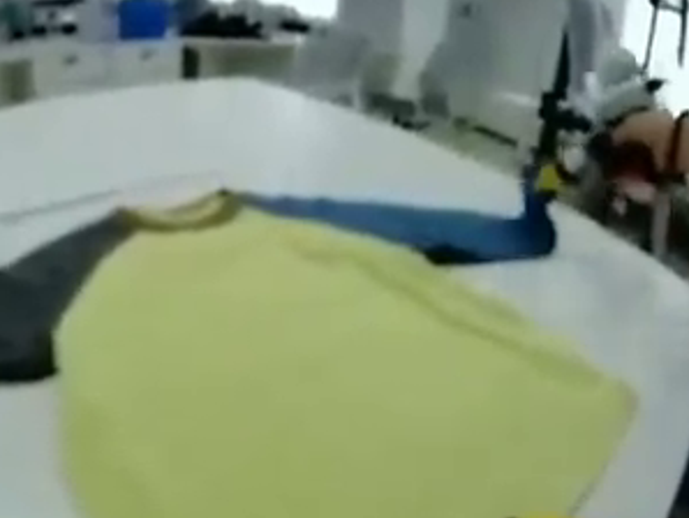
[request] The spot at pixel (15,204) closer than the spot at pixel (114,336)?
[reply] No.
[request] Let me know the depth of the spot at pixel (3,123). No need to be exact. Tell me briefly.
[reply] About 712 mm from the camera.
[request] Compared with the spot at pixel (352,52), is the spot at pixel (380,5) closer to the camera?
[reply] No.
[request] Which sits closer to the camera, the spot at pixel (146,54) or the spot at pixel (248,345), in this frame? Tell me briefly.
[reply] The spot at pixel (248,345) is the nearer one.
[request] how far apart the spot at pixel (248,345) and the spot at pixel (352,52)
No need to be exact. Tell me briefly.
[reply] I get 2594 mm.
